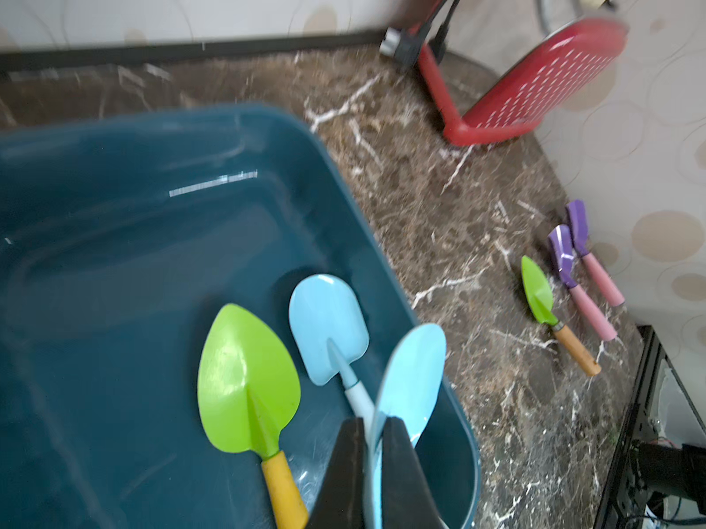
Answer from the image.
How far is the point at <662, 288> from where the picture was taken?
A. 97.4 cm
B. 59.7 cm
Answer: B
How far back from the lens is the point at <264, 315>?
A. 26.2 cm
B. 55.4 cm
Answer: A
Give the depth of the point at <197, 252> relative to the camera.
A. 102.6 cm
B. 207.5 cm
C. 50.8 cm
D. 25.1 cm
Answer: D
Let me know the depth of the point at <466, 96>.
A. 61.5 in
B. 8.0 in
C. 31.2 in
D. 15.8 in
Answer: D
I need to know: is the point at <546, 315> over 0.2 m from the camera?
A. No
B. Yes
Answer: B
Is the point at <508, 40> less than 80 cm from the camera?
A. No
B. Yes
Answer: B
